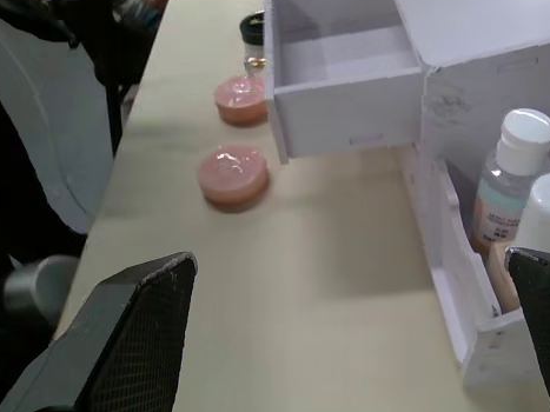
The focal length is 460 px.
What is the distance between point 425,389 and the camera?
0.238 meters

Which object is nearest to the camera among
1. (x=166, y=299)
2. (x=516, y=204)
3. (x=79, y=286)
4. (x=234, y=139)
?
(x=166, y=299)

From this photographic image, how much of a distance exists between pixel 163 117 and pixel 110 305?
1.339 ft

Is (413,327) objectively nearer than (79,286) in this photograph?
Yes

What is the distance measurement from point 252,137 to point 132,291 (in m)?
0.346

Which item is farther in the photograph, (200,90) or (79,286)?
(200,90)

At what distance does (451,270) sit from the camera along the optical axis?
0.244 metres

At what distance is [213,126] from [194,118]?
0.027 m

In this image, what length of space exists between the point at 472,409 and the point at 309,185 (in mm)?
193

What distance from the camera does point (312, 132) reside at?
26.2 cm

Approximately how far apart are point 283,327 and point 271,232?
77mm

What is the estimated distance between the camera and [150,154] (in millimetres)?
422

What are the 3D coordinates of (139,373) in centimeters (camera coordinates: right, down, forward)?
(-2.1, 2.6, 7.1)

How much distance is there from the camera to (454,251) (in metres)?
0.237

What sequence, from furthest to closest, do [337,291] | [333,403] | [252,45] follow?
1. [252,45]
2. [337,291]
3. [333,403]

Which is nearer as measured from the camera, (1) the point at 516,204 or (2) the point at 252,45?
(1) the point at 516,204

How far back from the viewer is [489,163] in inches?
8.52

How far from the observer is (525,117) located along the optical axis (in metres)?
0.196

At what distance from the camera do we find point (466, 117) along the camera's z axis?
0.241m

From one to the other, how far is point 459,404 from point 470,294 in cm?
6.2

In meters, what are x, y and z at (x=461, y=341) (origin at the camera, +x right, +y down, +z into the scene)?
(0.100, 0.073, 0.240)

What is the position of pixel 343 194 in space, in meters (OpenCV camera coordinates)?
(0.051, -0.008, 0.345)

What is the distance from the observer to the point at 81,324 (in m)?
0.068
